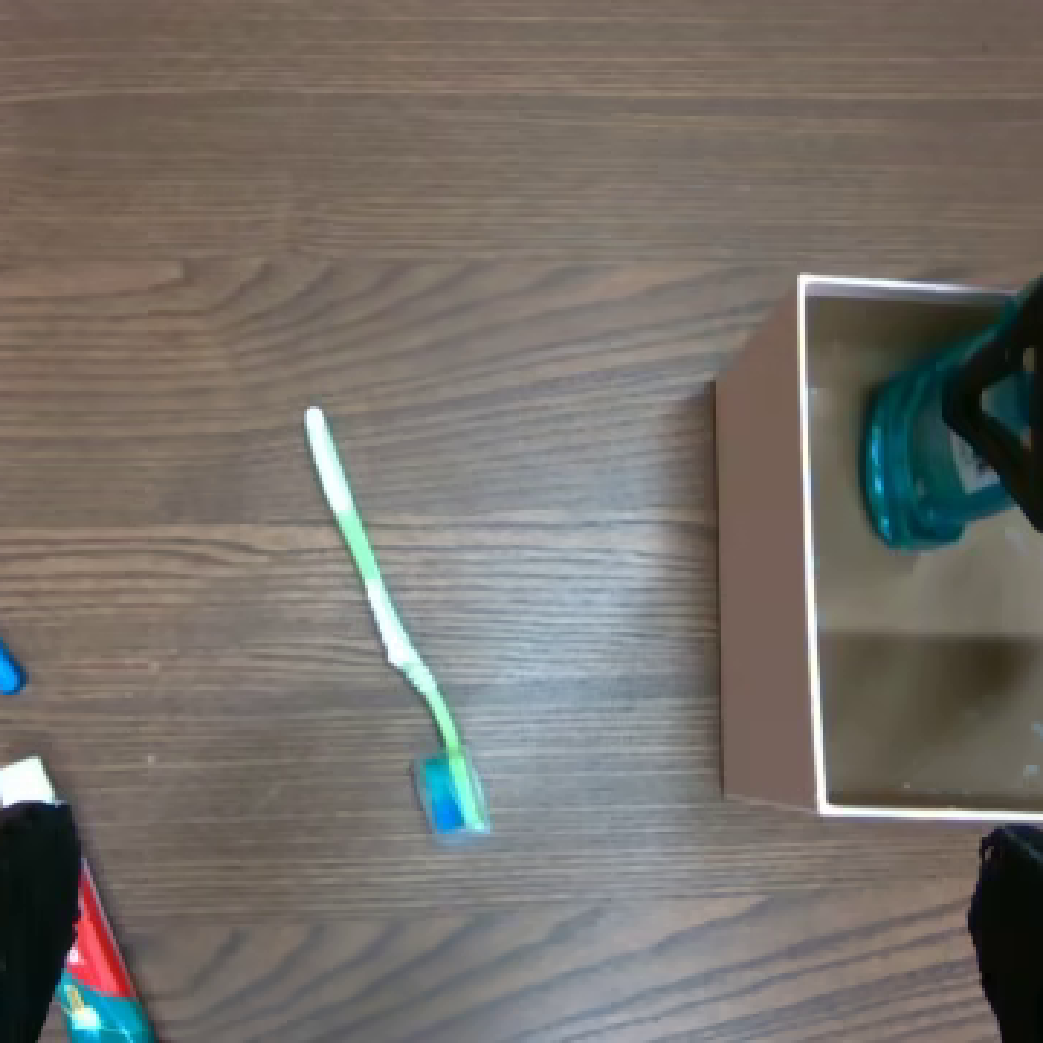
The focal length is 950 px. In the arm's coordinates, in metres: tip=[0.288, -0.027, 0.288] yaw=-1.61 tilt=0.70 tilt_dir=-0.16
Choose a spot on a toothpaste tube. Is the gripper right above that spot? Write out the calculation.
Toothpaste tube: at (97, 998)
Spot straight below the gripper: (441, 781)
Gap right in the image ≈ -0.122 m
Gap up in the image ≈ -0.077 m
Image right, in the arm's axes = (cos(yaw), sin(yaw)) = (cos(-1.61), sin(-1.61)) = (-0.039, -0.999)
Image up, in the arm's axes = (-sin(yaw), cos(yaw)) = (0.999, -0.039)
Move = gap right × image right + gap up × image up = -0.122 × (-0.039, -0.999) + (-0.077) × (0.999, -0.039) = (-0.072, 0.125) m
Goal = tip + move = (0.288, -0.027) + (-0.072, 0.125) = (0.216, 0.098) m
Distance to move = √((-0.072)² + 0.125²) = 0.144 m
Lined up (within 0.02 m)? 0.144 ≥ 0.02, so no
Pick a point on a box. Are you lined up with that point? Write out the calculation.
Box: at (1018, 676)
Spot straight below the gripper: (441, 781)
Gap right in the image ≈ 0.251 m
Gap up in the image ≈ 0.046 m
Image right, in the arm's axes = (cos(yaw), sin(yaw)) = (cos(-1.61), sin(-1.61)) = (-0.039, -0.999)
Image up, in the arm's axes = (-sin(yaw), cos(yaw)) = (0.999, -0.039)
Move = gap right × image right + gap up × image up = 0.251 × (-0.039, -0.999) + 0.046 × (0.999, -0.039) = (0.036, -0.253) m
Goal = tip + move = (0.288, -0.027) + (0.036, -0.253) = (0.324, -0.280) m
Distance to move = √(0.036² + (-0.253)²) = 0.256 m
Lined up (within 0.02 m)? 0.256 ≥ 0.02, so no
